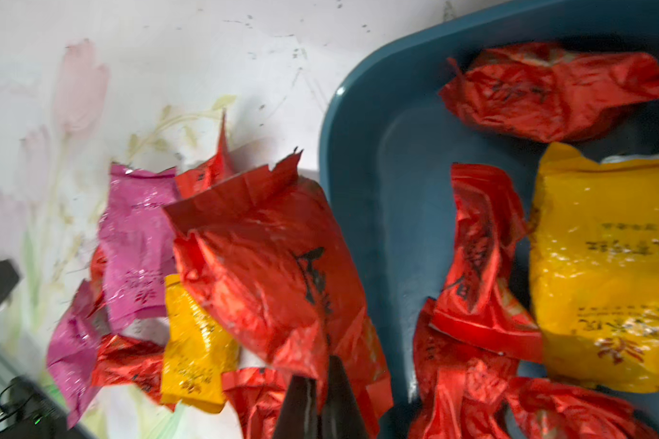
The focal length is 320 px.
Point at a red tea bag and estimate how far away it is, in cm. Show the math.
Pixel: (480, 313)
Endpoints: (485, 348), (507, 176)
Size in pixels = √((507 - 485)² + (348 - 176)²) = 173 px
Real size ≈ 8.4 cm
Depth = focal length × real size / size in pixels = 320 × 8.4 / 173 = 15.5 cm
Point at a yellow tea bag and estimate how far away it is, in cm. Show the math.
Pixel: (627, 215)
Endpoints: (627, 157), (627, 390)
Size in pixels = 390 - 157 = 233 px
Real size ≈ 10.2 cm
Depth = focal length × real size / size in pixels = 320 × 10.2 / 233 = 14.0 cm
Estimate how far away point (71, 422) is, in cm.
31.5
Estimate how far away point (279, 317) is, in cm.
7.4
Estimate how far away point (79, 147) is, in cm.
39.3
